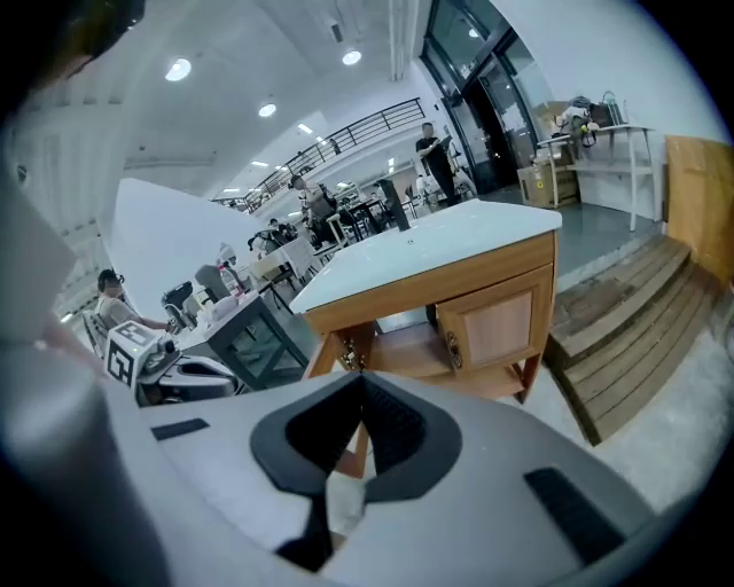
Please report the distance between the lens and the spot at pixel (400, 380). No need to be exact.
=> The spot at pixel (400, 380) sits about 9 centimetres away.
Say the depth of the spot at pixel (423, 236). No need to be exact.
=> The spot at pixel (423, 236) sits about 42 centimetres away.
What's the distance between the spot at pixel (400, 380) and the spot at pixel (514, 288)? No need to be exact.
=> Estimated: 35 centimetres.
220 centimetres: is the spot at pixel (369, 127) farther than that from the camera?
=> Yes
